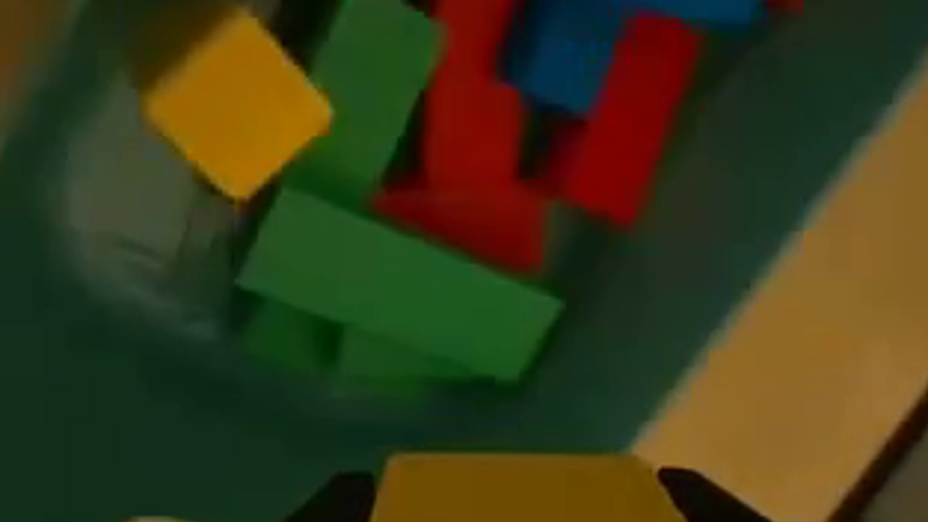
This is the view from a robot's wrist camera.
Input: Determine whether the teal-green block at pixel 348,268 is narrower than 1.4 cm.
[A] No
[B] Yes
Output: [A] No
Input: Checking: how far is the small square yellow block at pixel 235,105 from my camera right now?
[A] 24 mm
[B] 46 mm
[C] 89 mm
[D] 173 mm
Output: [D] 173 mm
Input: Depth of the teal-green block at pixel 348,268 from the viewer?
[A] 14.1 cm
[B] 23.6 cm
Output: [B] 23.6 cm
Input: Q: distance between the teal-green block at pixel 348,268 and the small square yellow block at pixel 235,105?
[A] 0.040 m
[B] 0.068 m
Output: [B] 0.068 m
